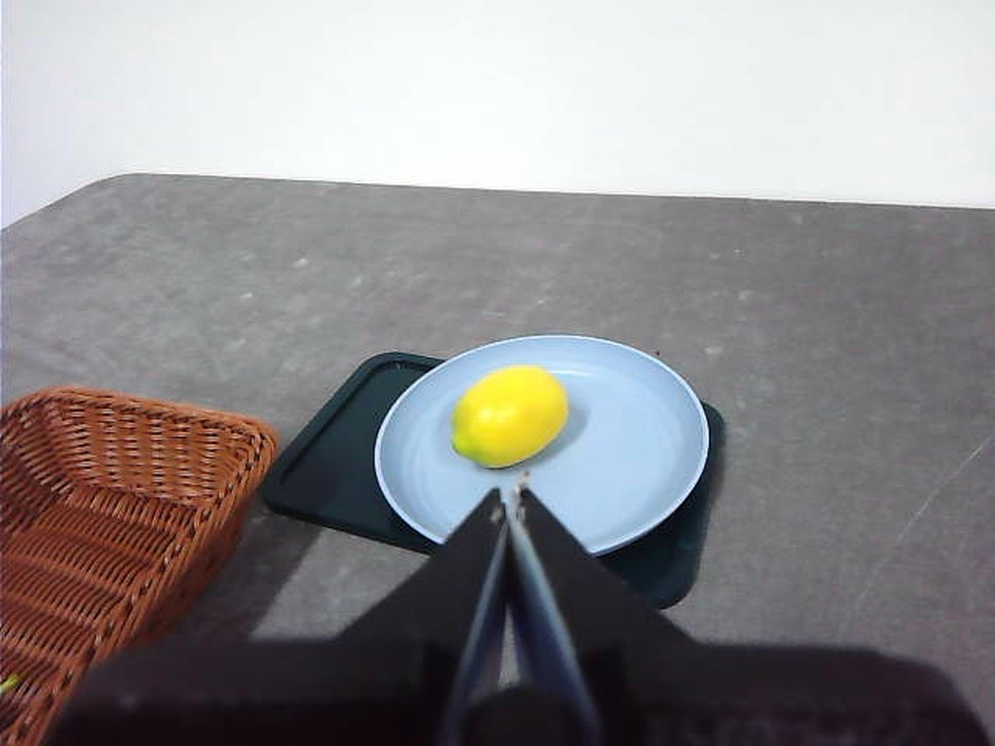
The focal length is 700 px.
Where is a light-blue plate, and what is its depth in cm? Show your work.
Pixel: (624, 462)
Edge pixels: (379, 429), (706, 452)
Size in pixels = √((706 - 379)² + (452 - 429)²) = 328 px
Real size ≈ 19.6 cm
Distance = focal length · real size / size in pixels = 700 · 19.6 / 328 = 41.8 cm
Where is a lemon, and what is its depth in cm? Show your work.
Pixel: (509, 415)
Edge pixels: (453, 443), (563, 388)
Size in pixels = √((563 - 453)² + (443 - 388)²) = 123 px
Real size ≈ 7.4 cm
Distance = focal length · real size / size in pixels = 700 · 7.4 / 123 = 42.1 cm
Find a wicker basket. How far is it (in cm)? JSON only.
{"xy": [126, 490], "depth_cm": 44.1}
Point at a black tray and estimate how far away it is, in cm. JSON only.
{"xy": [322, 481], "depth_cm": 44.1}
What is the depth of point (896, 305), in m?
0.547
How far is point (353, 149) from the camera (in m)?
0.835
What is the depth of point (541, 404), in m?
0.410
